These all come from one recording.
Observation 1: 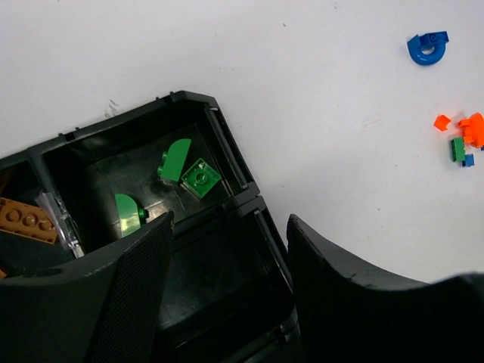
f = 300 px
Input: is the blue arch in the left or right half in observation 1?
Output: right
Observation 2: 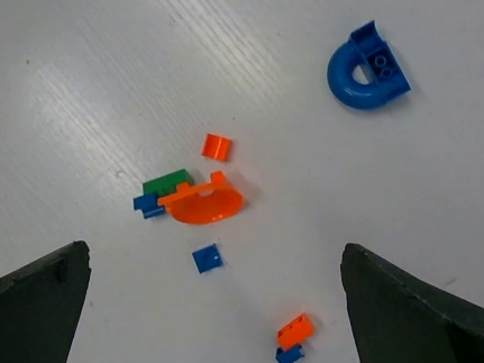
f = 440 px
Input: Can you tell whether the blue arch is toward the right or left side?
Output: right
